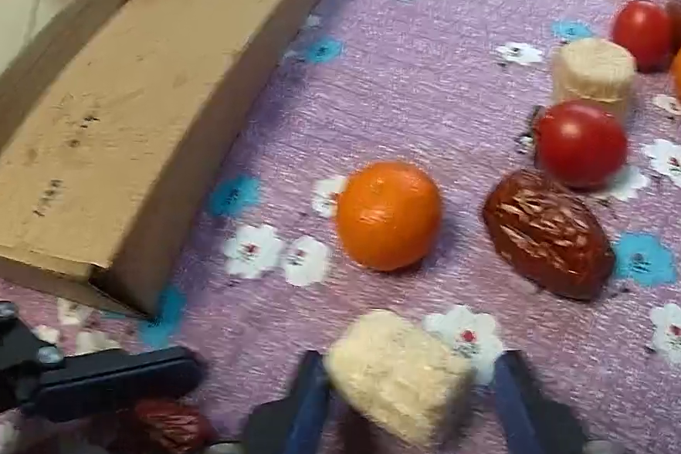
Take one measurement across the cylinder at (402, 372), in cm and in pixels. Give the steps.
True size: about 2.6 cm
Opposite edges: (369, 421), (430, 332)
Apparent size = sqrt((430 - 369)^2 + (421 - 332)^2) = 108 px
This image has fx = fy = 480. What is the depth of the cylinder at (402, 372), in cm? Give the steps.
Depth = focal length * true size / apparent size = 480 * 2.6 / 108 = 11.6 cm
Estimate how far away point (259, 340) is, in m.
0.143
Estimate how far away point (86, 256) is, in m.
0.169
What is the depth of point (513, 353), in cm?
11.6
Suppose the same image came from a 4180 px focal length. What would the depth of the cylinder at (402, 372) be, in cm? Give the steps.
Depth = focal length * true size / apparent size = 4180 * 2.6 / 108 = 100.6 cm
